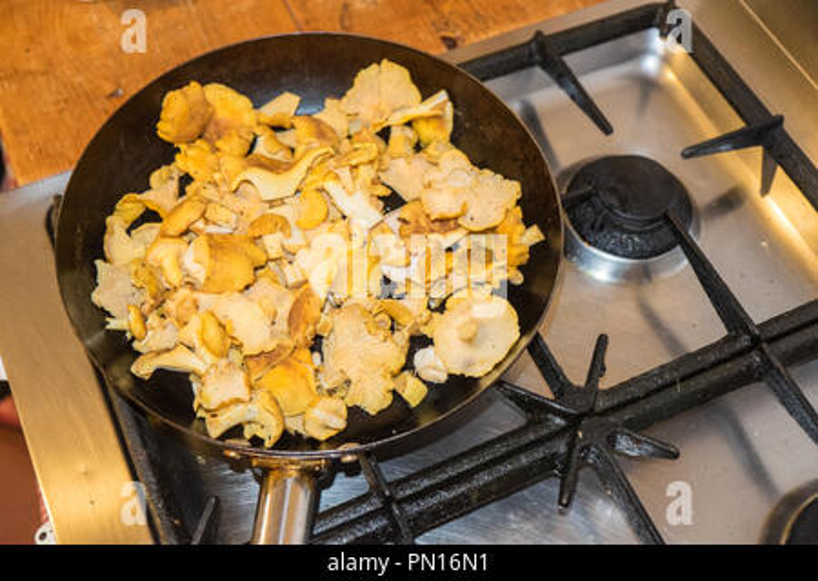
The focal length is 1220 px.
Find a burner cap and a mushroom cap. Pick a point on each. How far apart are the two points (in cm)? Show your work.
Burner cap: pixel (628, 206), depth ≈ 70.6 cm
Mushroom cap: pixel (475, 333), depth ≈ 65.4 cm
Offset across the image ≈ 11.6 cm
Depth offset = 70.6 − 65.4 = 5.2 cm
Total distance = √(offset across the image² + depth offset²) = √(11.6² + 5.2²) = 12.7 cm
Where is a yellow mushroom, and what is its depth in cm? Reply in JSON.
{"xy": [284, 178], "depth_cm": 70.0}
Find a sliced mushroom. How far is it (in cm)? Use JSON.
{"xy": [168, 362], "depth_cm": 65.5}
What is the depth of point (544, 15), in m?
0.807
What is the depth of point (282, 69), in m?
0.748
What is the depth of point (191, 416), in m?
0.660
